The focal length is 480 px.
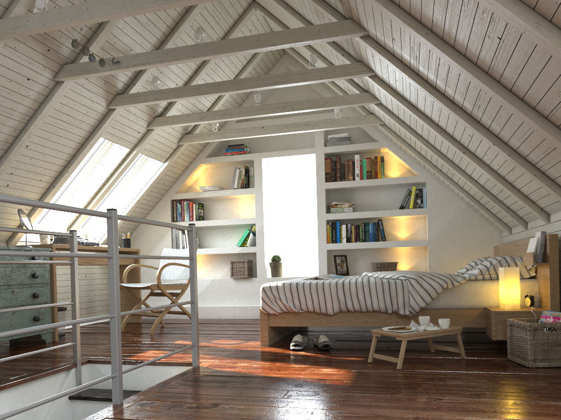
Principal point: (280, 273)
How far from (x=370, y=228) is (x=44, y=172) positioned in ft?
10.2

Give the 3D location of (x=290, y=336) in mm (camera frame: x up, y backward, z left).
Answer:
(-517, -3883, -77)

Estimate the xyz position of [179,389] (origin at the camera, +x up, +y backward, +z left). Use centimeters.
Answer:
(-55, -224, 47)

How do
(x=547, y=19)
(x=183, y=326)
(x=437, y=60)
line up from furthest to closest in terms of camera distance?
(x=183, y=326) > (x=437, y=60) > (x=547, y=19)

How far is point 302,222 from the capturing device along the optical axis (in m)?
5.59

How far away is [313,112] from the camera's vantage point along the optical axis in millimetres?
5372

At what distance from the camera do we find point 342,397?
2.03m

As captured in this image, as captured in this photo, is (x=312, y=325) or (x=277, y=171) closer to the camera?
(x=312, y=325)

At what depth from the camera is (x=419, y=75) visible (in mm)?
2699

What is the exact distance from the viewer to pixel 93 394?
2.95 metres

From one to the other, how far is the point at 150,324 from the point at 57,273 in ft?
3.42

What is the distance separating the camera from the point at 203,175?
18.8 feet

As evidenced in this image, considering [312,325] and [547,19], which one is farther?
[312,325]

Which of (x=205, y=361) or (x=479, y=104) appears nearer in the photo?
(x=479, y=104)

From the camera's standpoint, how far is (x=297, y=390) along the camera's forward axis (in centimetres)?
217

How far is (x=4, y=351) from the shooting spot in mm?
3525

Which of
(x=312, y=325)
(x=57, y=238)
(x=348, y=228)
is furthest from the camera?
(x=348, y=228)

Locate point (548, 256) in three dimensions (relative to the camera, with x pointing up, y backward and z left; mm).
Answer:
(93, -2756, -1531)

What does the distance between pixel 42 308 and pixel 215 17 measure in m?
2.75

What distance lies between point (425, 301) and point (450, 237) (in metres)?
2.04

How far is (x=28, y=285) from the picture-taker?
3.67 m

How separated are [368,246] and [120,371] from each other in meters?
3.47

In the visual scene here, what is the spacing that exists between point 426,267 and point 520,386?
3040 mm
